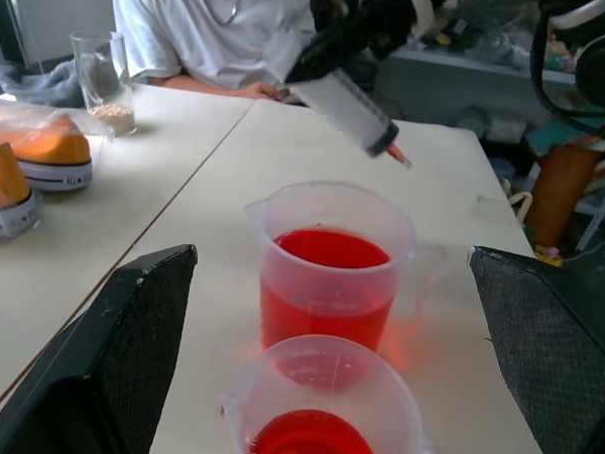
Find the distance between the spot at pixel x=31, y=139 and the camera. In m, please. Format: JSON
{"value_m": 0.354}
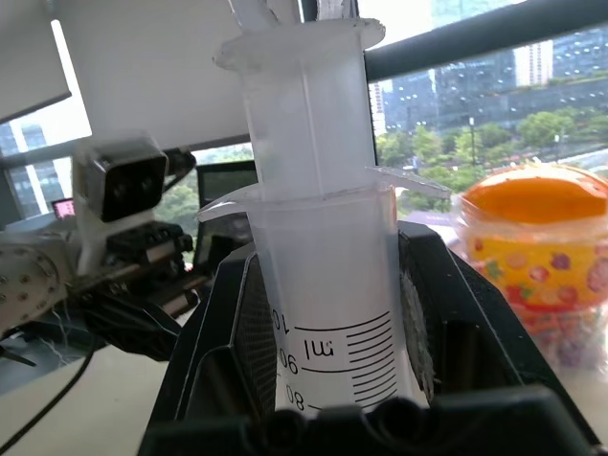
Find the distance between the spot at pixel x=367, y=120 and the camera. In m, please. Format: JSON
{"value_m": 0.083}
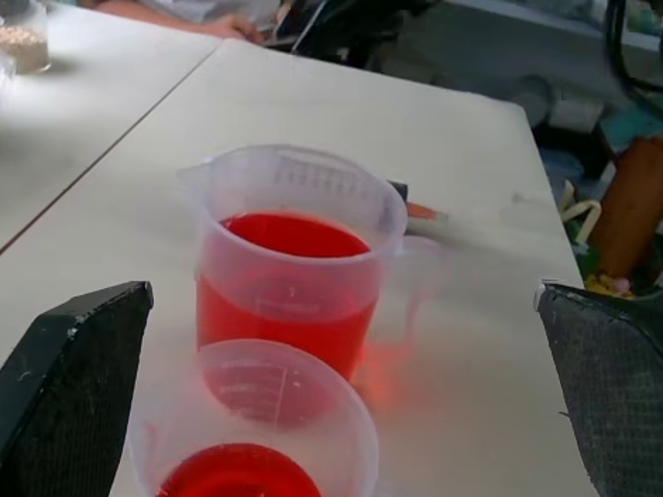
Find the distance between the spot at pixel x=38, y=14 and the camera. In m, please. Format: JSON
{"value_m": 0.497}
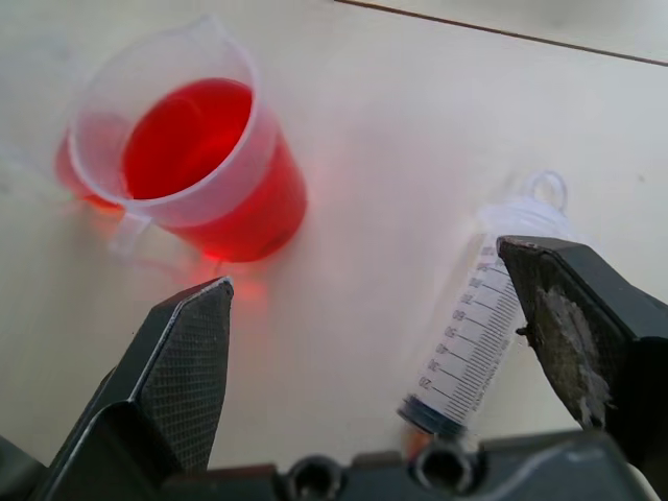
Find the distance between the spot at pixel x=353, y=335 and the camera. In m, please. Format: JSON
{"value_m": 0.229}
